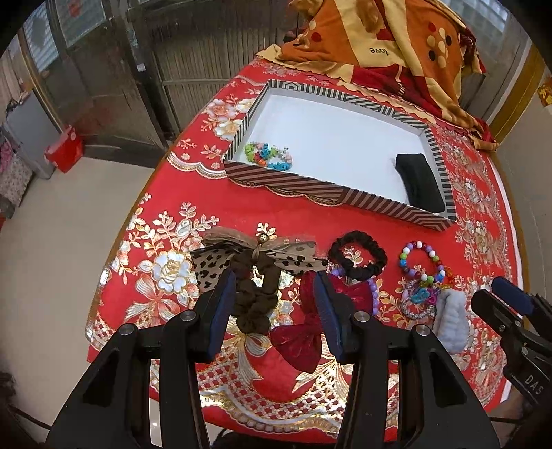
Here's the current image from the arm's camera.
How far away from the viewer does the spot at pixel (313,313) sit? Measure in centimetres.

18.4 cm.

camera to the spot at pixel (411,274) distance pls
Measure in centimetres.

21.2 cm.

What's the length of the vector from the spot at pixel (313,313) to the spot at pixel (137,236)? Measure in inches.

8.8 in.

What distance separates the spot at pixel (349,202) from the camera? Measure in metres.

0.254 m.

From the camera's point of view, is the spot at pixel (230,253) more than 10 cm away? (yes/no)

Yes.

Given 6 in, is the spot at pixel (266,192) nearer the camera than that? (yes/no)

No.

